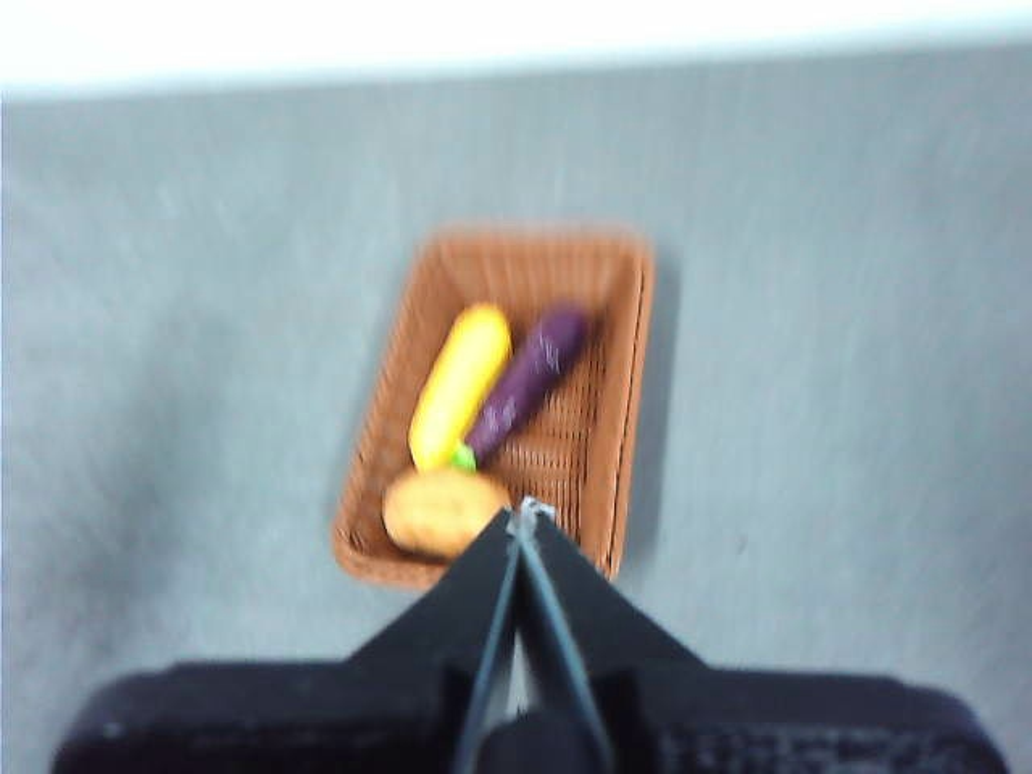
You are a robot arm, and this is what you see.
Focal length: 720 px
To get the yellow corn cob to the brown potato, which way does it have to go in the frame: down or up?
down
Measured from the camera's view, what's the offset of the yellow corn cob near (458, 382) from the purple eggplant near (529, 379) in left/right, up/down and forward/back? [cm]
left: 5 cm, down: 0 cm, forward: 1 cm
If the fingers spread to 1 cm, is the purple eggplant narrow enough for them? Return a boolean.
false
